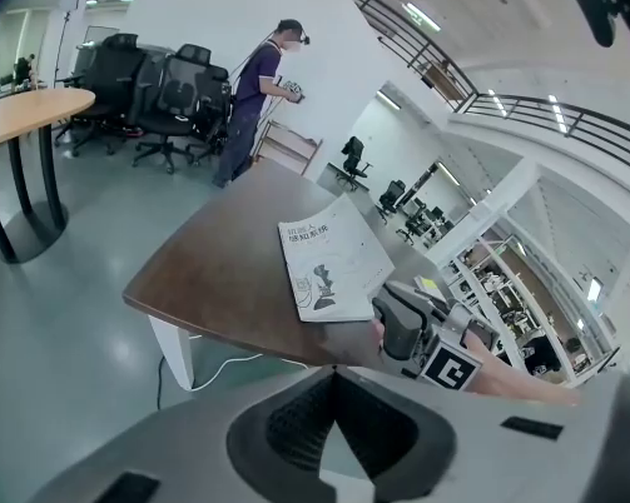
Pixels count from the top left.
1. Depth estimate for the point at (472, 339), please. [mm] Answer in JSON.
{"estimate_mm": 182}
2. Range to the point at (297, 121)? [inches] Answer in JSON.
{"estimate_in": 87.0}
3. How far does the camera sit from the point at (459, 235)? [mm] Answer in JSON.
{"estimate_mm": 2163}
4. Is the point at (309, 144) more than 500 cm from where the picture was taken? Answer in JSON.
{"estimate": false}
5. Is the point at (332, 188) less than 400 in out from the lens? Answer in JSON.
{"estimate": true}
